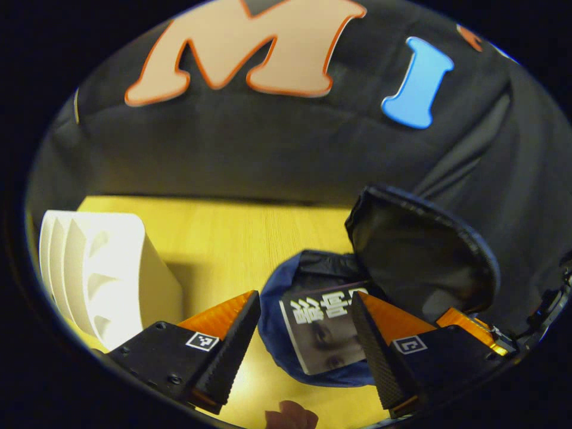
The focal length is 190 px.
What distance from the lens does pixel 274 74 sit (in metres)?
0.184

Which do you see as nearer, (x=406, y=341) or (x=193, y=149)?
(x=406, y=341)

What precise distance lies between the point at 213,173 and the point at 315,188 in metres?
0.208

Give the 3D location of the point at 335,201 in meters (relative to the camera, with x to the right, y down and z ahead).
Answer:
(0.118, -0.035, 0.447)

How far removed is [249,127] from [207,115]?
7.0 cm

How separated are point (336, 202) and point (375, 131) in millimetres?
216

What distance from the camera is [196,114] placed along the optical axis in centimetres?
21.7

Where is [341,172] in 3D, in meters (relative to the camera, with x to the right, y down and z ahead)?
(0.109, -0.097, 0.363)

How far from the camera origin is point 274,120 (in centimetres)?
25.3

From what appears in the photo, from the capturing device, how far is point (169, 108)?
19.6 cm

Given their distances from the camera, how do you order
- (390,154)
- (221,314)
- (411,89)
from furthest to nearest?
(390,154)
(411,89)
(221,314)

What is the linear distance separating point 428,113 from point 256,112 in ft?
1.083

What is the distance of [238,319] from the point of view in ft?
0.312

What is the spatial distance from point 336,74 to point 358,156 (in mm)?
186

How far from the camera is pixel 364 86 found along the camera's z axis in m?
0.214

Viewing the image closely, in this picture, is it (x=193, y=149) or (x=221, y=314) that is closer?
(x=221, y=314)

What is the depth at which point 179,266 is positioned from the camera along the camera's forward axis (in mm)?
331

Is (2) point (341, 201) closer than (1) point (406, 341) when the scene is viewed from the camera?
No

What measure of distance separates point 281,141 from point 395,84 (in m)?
0.231

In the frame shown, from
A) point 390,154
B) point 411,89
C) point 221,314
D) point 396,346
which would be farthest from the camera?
point 390,154

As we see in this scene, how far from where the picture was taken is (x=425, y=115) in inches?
10.07

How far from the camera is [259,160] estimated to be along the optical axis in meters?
0.311

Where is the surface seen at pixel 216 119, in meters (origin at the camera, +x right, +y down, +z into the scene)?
(-0.105, -0.155, 0.233)
